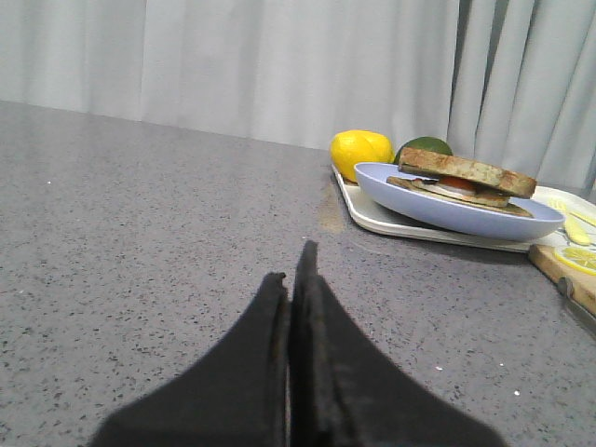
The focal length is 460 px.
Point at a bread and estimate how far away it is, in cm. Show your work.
Location: (419, 162)
Edges: (400, 157), (534, 187)
Size in the image = √((534 − 400)² + (187 − 157)²) = 137 px
True size ≈ 13.5 cm
Distance = focal length × true size ÷ size in the image = 460 × 13.5 ÷ 137 = 45.3 cm
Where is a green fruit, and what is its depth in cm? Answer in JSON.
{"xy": [435, 143], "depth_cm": 64.9}
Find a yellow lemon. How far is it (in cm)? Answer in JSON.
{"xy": [355, 146], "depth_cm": 57.9}
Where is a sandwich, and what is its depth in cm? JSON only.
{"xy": [453, 179], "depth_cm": 47.6}
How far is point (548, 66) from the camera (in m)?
0.764
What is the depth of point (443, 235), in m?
0.448
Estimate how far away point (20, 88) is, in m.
0.751
